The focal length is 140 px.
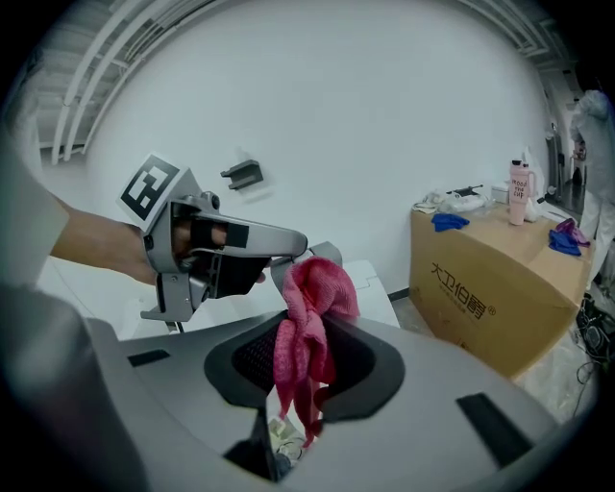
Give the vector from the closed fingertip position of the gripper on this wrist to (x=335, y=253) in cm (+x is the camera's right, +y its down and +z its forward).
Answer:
(3.6, -4.3, 4.1)

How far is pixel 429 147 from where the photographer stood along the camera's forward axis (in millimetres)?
552

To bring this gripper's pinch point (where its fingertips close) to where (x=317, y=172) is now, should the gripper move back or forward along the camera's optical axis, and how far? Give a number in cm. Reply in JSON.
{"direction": "forward", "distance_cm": 53.5}

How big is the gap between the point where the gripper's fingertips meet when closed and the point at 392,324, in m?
0.432

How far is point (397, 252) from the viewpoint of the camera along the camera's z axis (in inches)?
31.21

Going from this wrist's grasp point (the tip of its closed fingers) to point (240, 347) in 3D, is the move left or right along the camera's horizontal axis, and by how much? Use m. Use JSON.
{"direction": "left", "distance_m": 0.026}

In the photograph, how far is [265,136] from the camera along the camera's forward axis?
576 mm

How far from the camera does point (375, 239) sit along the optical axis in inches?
30.14

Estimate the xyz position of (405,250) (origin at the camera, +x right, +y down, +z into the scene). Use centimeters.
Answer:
(59.5, 4.0, 78.6)

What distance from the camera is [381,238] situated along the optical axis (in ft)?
2.501

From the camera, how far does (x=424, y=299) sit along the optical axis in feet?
2.295

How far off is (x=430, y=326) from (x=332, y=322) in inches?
39.74

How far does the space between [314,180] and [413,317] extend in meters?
1.044

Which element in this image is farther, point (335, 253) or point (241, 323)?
point (335, 253)

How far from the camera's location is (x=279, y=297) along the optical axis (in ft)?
2.852

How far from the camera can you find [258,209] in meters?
0.715

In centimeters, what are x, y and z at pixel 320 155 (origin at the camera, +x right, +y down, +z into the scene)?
(5.8, -41.0, 61.0)

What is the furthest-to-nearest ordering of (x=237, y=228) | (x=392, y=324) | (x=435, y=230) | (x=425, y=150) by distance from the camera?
(x=425, y=150), (x=435, y=230), (x=392, y=324), (x=237, y=228)

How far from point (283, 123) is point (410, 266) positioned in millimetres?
1082

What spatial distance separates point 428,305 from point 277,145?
1163mm

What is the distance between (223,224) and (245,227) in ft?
0.064

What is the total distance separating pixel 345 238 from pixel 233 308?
839 millimetres

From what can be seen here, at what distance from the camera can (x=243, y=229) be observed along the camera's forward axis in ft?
0.382

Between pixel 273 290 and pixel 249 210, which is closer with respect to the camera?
pixel 249 210

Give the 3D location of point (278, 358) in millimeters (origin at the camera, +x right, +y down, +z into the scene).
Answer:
(-20, 79, 83)

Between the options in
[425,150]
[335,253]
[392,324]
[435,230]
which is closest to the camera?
[335,253]
